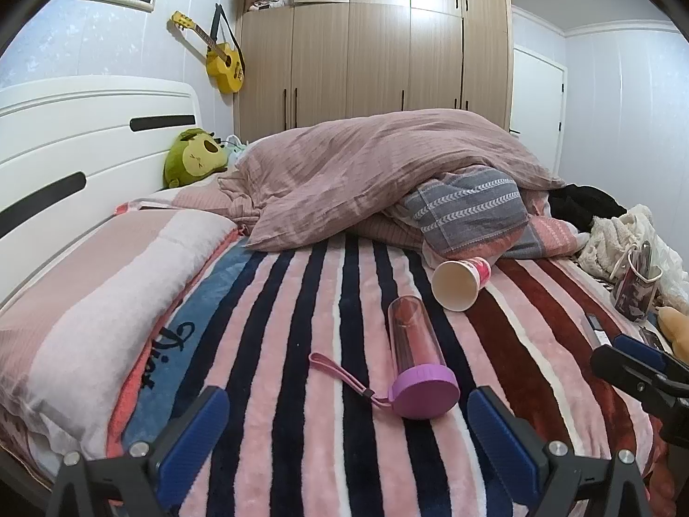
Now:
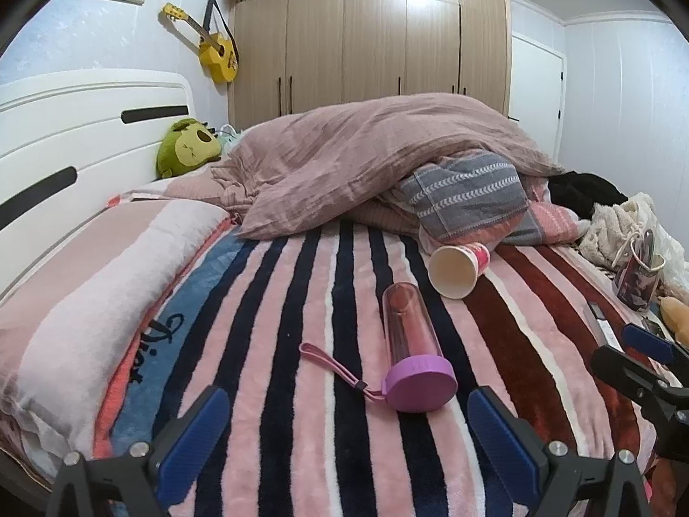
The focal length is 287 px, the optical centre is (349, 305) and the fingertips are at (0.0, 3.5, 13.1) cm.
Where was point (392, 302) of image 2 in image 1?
[397, 315]
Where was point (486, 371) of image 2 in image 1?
[487, 379]
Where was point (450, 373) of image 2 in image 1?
[453, 382]
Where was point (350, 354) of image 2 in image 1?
[357, 364]
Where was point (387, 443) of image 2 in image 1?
[393, 449]
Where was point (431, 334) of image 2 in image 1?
[435, 345]
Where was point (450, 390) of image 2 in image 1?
[453, 398]
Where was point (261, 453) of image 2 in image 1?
[273, 457]
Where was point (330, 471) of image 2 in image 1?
[339, 474]
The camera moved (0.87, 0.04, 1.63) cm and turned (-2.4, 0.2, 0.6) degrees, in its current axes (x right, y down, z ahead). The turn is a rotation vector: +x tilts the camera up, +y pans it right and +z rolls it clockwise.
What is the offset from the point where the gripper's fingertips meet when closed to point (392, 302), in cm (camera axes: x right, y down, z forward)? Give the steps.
In image 1: (397, 315)
Lens distortion: small
Without the rotation = (397, 315) rotated by (2.4, -0.2, -0.6) degrees = (396, 302)
Disparity in x = 396 - 392 = 4 px, too small to triangulate
Depth ≈ 38.0 cm
Right of the camera = (x - centre x) * depth / focal length = (392 - 349) * 38.0 / 287 = 5.7 cm
Down from the camera = (y - centre y) * depth / focal length = (302 - 305) * 38.0 / 287 = -0.4 cm
Offset = (right, down, depth) - fingertips = (5.7, -0.4, 38.0) - (0.0, 3.5, 13.1) = (5.7, -3.9, 24.9) cm
Would the fingertips close on that exact spot? no
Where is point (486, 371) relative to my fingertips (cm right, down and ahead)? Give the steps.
In image 1: (487, 379)
Lens distortion: too large to triangulate
Depth ≈ 31.4 cm
Right of the camera ≈ 16.7 cm
Down from the camera ≈ 8.0 cm
Offset = (right, down, depth) - fingertips = (16.7, 8.0, 31.4) - (0.0, 3.5, 13.1) = (16.7, 4.5, 18.3) cm
Would the fingertips close on that exact spot? no
